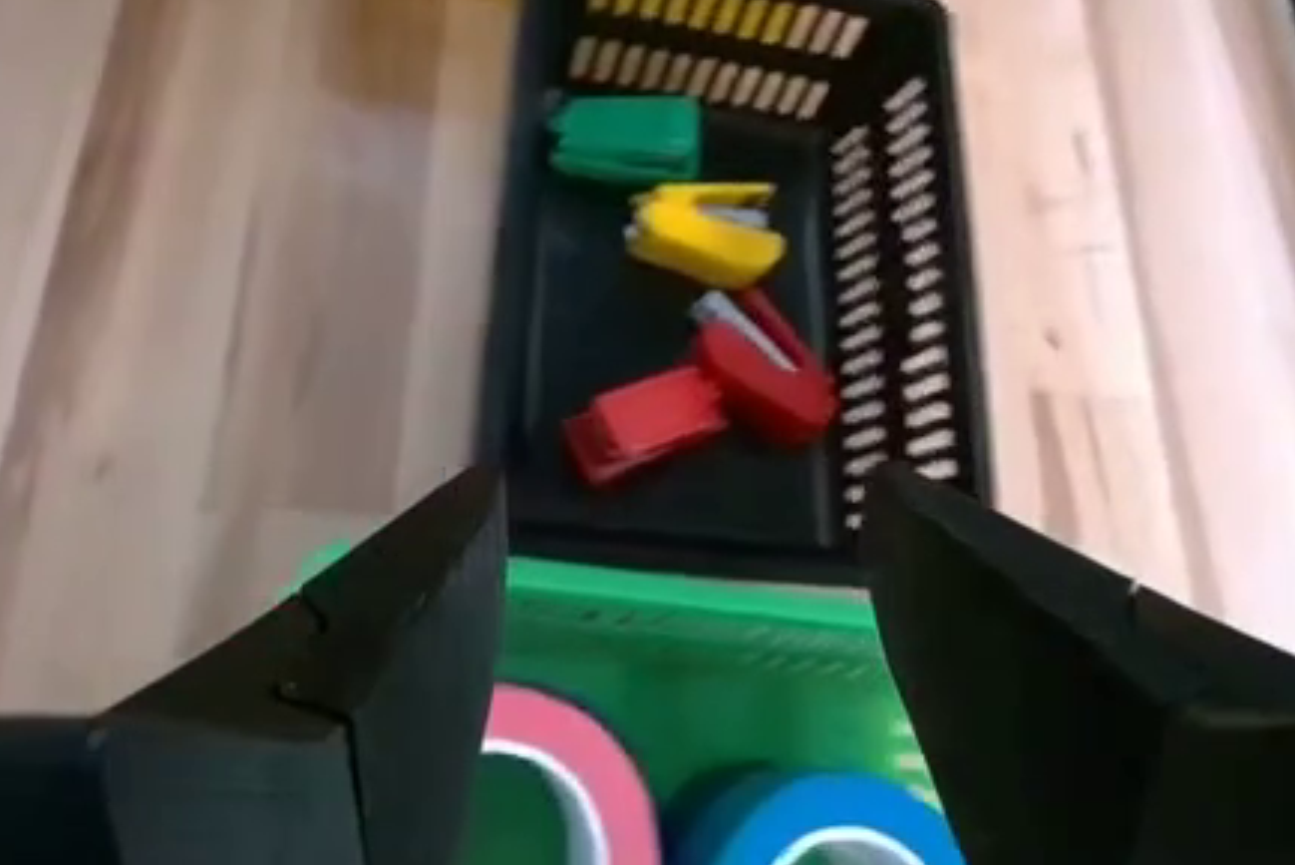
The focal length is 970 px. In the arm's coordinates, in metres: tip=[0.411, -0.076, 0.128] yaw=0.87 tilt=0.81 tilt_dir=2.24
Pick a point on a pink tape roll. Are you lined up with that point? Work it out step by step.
Pink tape roll: pixel (539, 734)
Where the gripper would land if it went straight down: (576, 610)
Gap right in the picture: about -0.005 m
Gap up in the picture: about -0.022 m
Picture right, in the arm's axes = (cos(yaw), sin(yaw)) = (cos(0.87), sin(0.87)) = (0.645, 0.764)
Picture up, in the arm's axes = (-sin(yaw), cos(yaw)) = (-0.764, 0.645)
Move = gap right * picture right + gap up * picture up = -0.005 * (0.645, 0.764) + (-0.022) * (-0.764, 0.645) = (0.014, -0.018) m
New position = tip + move = (0.411, -0.076) + (0.014, -0.018) = (0.425, -0.094) m
Length of the move = sqrt(0.014^2 + (-0.018)^2) = 0.023 m
Lined up (within 0.02 m)? 0.023 >= 0.02, so no
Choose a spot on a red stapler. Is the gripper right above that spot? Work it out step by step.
Red stapler: pixel (758, 363)
Where the gripper would land if it went straight down: (576, 610)
Gap right in the picture: about 0.051 m
Gap up in the picture: about 0.067 m
Picture right, in the arm's axes = (cos(yaw), sin(yaw)) = (cos(0.87), sin(0.87)) = (0.645, 0.764)
Picture up, in the arm's axes = (-sin(yaw), cos(yaw)) = (-0.764, 0.645)
Move = gap right * picture right + gap up * picture up = 0.051 * (0.645, 0.764) + 0.067 * (-0.764, 0.645) = (-0.018, 0.082) m
New position = tip + move = (0.411, -0.076) + (-0.018, 0.082) = (0.393, 0.006) m
Length of the move = sqrt((-0.018)^2 + 0.082^2) = 0.084 m
Lined up (within 0.02 m)? 0.084 >= 0.02, so no
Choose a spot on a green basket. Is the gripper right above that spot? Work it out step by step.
Green basket: pixel (731, 674)
Where the gripper would land if it went straight down: (576, 610)
Gap right in the picture: about 0.047 m
Gap up in the picture: about -0.006 m
Picture right, in the arm's axes = (cos(yaw), sin(yaw)) = (cos(0.87), sin(0.87)) = (0.645, 0.764)
Picture up, in the arm's axes = (-sin(yaw), cos(yaw)) = (-0.764, 0.645)
Move = gap right * picture right + gap up * picture up = 0.047 * (0.645, 0.764) + (-0.006) * (-0.764, 0.645) = (0.035, 0.032) m
New position = tip + move = (0.411, -0.076) + (0.035, 0.032) = (0.446, -0.044) m
Length of the move = sqrt(0.035^2 + 0.032^2) = 0.047 m
Lined up (within 0.02 m)? 0.047 >= 0.02, so no
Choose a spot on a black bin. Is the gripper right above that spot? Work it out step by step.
Black bin: pixel (806, 52)
Where the gripper would land if it went straight down: (576, 610)
Gap right in the picture: about 0.064 m
Gap up in the picture: about 0.154 m
Picture right, in the arm's axes = (cos(yaw), sin(yaw)) = (cos(0.87), sin(0.87)) = (0.645, 0.764)
Picture up, in the arm's axes = (-sin(yaw), cos(yaw)) = (-0.764, 0.645)
Move = gap right * picture right + gap up * picture up = 0.064 * (0.645, 0.764) + 0.154 * (-0.764, 0.645) = (-0.076, 0.148) m
New position = tip + move = (0.411, -0.076) + (-0.076, 0.148) = (0.335, 0.072) m
Length of the move = sqrt((-0.076)^2 + 0.148^2) = 0.166 m
Lined up (within 0.02 m)? 0.166 >= 0.02, so no
